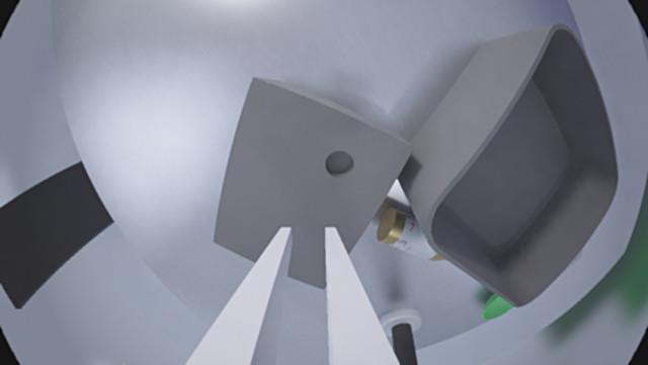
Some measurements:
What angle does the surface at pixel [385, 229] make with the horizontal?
about 89 degrees

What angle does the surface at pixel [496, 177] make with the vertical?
about 90 degrees

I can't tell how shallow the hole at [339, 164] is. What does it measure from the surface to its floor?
about 0.011m

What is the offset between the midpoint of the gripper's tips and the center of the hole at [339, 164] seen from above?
about 0.035m

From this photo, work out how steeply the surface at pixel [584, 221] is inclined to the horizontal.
about 90 degrees

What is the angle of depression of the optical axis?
about 66 degrees

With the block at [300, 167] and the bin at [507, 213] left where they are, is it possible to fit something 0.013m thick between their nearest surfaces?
yes

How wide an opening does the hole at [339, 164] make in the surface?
about 0.025m

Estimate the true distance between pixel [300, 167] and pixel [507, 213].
about 0.326m

